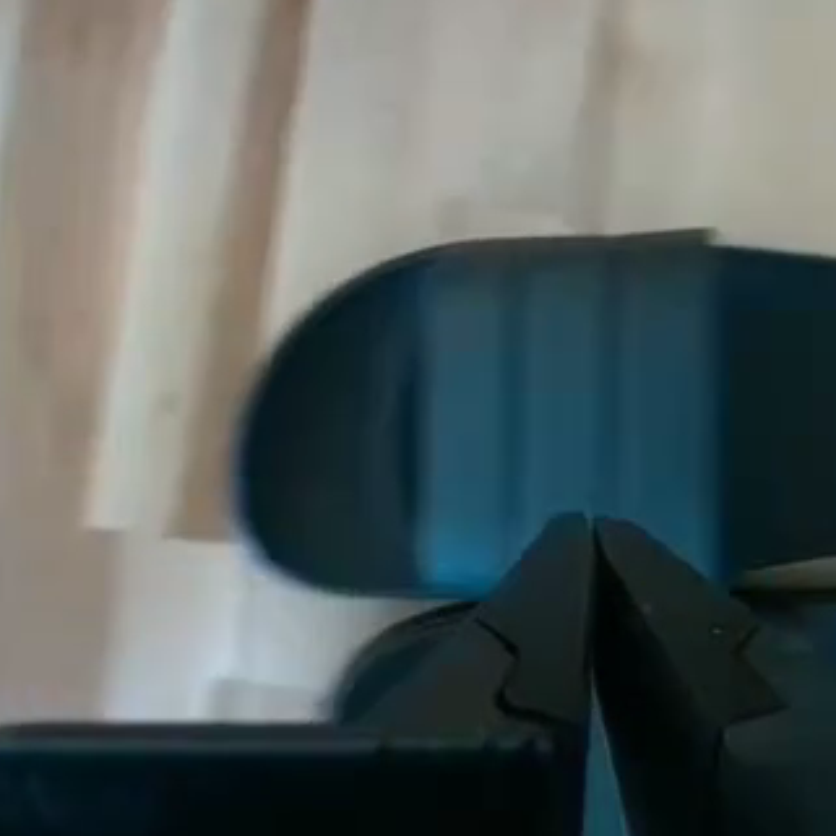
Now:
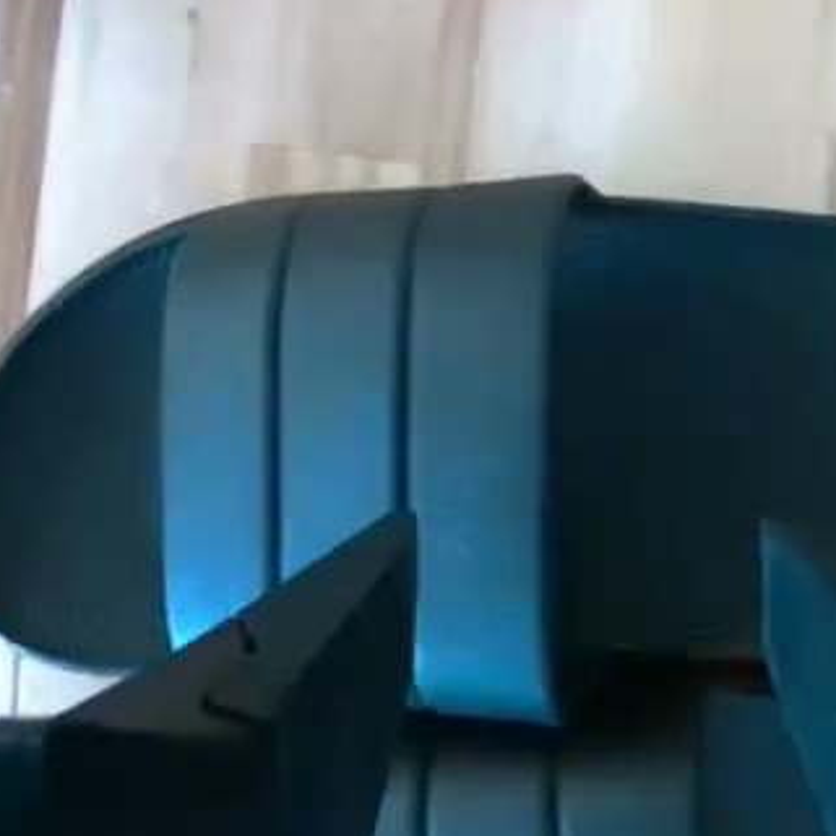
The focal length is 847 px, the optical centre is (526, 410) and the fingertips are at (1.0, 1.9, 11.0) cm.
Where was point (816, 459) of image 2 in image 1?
out of view
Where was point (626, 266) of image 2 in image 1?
[745, 291]
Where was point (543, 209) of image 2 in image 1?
[702, 256]
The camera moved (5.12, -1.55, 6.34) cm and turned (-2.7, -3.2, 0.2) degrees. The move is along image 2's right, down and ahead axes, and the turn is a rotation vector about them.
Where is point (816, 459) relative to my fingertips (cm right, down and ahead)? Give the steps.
Same point in image 1: out of view, so can't triangulate
Depth ≈ 15.9 cm
Right of the camera = (x - centre x) * depth / focal length = (816 - 526) * 15.9 / 847 = 5.4 cm
Down from the camera = (y - centre y) * depth / focal length = (459 - 410) * 15.9 / 847 = 0.9 cm
Offset = (right, down, depth) - fingertips = (5.4, 0.9, 15.9) - (1.0, 1.9, 11.0) = (4.4, -1.0, 4.9) cm
Between the fingers? no
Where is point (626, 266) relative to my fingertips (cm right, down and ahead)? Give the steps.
Same point in image 1: (745, 291)
Lens distortion: small
Without the rotation = (745, 291) rotated by (2.7, 3.2, -0.2) degrees = (798, 247)
Disparity in x = 798 - 626 = 172 px
Pixels from centre = 798 - 526 = 272 px
Depth = (focal length * move right - pixels from centre * move ahead) / disparity = (847 * 5.12 - 272 * 6.34) / 172 = (4336.64 - 1724.48) / 172 = 2612.16 / 172 = 15.2 cm
Right of the camera = (x - centre x) * depth / focal length = (626 - 526) * 15.2 / 847 = 1.8 cm
Down from the camera = (y - centre y) * depth / focal length = (266 - 410) * 15.2 / 847 = -2.6 cm
Offset = (right, down, depth) - fingertips = (1.8, -2.6, 15.2) - (1.0, 1.9, 11.0) = (0.8, -4.5, 4.2) cm
Between the fingers? no
